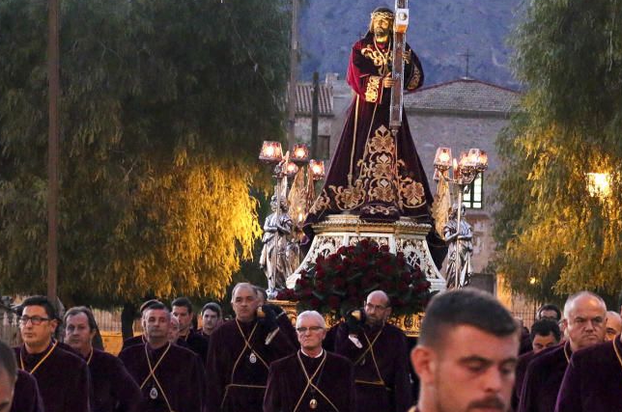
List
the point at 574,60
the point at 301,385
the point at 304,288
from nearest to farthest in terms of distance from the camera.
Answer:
the point at 301,385 → the point at 304,288 → the point at 574,60

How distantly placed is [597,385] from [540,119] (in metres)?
22.0

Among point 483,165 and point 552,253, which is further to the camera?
point 552,253

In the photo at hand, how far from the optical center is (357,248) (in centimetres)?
2047

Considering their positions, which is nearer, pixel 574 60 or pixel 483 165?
pixel 483 165

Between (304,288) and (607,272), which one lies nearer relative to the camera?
(304,288)

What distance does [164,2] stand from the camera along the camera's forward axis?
34039mm

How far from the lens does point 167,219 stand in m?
34.0

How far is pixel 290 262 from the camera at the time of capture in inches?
982

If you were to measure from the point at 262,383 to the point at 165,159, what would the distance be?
59.7 ft

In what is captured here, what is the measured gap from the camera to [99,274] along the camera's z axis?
108 ft

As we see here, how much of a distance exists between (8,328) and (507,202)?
15.6 m

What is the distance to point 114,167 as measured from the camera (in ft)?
109

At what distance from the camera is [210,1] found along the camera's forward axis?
34.5 metres

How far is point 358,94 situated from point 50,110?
495 cm

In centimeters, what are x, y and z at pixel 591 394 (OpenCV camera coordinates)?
(164, 110, 933)

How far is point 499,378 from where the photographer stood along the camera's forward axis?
423 cm

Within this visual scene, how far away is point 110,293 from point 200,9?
21.0 ft

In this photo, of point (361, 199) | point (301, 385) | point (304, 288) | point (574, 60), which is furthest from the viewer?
point (574, 60)

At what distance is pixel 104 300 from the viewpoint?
38.4 metres

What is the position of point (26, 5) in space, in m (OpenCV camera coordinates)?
(-5.91, -4.18, 33.17)

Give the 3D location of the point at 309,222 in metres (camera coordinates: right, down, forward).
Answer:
(-0.02, 0.25, 24.69)

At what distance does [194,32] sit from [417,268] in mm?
14554
